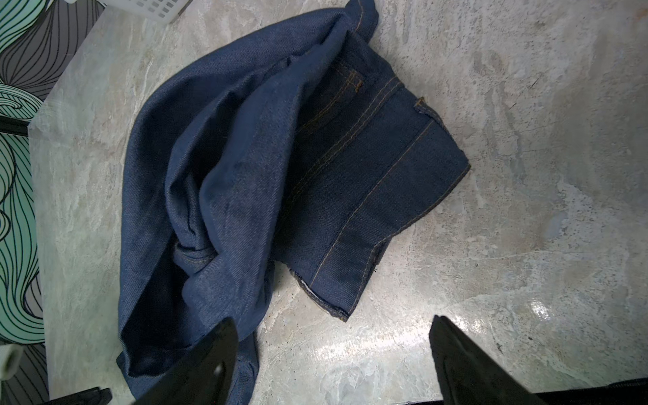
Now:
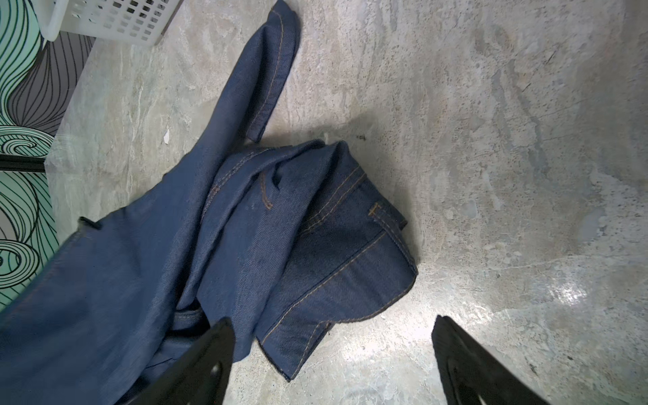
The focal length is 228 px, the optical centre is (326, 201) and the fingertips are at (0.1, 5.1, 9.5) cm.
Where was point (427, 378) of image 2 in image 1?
[407, 356]
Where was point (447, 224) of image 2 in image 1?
[437, 217]
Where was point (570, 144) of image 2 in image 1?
[544, 157]
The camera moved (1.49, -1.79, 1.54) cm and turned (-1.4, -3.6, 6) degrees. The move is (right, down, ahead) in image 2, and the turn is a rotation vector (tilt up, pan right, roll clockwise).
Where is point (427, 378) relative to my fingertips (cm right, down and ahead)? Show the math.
Match in image 1: (407, 356)
Lens distortion: small
With the camera's turn undone = (407, 356) rotated by (1.4, 3.6, -6) degrees = (438, 342)
Parallax in y = 342 - 378 = -36 px
Pixels from centre = 342 - 201 = 141 px
Depth = (focal length × move down - pixels from centre × move ahead) / parallax = (228 × (-1.79) - 141 × 1.54) / (-36) = (-408.12 - 217.14) / (-36) = -625.26 / (-36) = 17.4 cm
Right of the camera ≈ 7.7 cm
Down from the camera ≈ 12.7 cm
From the fingertips = (right, down, depth) - fingertips = (7.7, 12.7, 17.4) - (0.1, 5.1, 9.5) = (7.6, 7.6, 7.9) cm
Would the fingertips close on that exact spot? no
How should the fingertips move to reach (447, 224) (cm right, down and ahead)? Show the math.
Match in image 1: (437, 217)
Lens distortion: small
With the camera's turn undone = (437, 217) rotated by (1.4, 3.6, -6) degrees = (456, 199)
Parallax in y = 199 - 224 = -25 px
Pixels from centre = 199 - 201 = -2 px
Depth = (focal length × move down - pixels from centre × move ahead) / parallax = (228 × (-1.79) - (-2) × 1.54) / (-25) = (-408.12 - (-3.08)) / (-25) = -405.04 / (-25) = 16.2 cm
Right of the camera = (x - centre x) × depth / focal length = (447 - 326) × 16.2 / 228 = 8.6 cm
Down from the camera = (y - centre y) × depth / focal length = (224 - 201) × 16.2 / 228 = 1.6 cm
From the fingertips = (right, down, depth) - fingertips = (8.6, 1.6, 16.2) - (0.1, 5.1, 9.5) = (8.5, -3.5, 6.7) cm
Would the fingertips close on that exact spot? no
